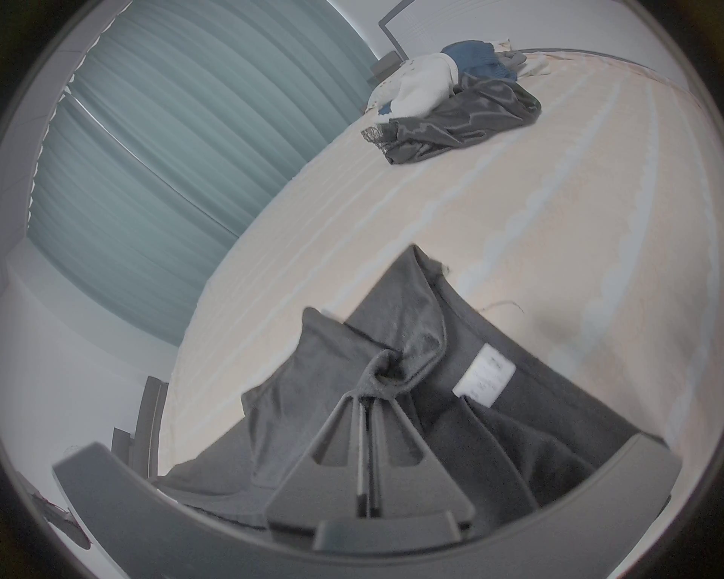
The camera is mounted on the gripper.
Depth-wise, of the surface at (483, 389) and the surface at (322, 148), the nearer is the surface at (483, 389).
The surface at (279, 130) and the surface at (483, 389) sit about 1596 mm from each other.
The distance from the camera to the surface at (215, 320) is 495 mm.
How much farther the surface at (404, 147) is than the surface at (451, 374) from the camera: 138 mm.
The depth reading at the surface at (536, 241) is 101 mm.
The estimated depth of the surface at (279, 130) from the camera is 1039 mm.
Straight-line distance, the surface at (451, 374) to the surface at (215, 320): 628 mm.
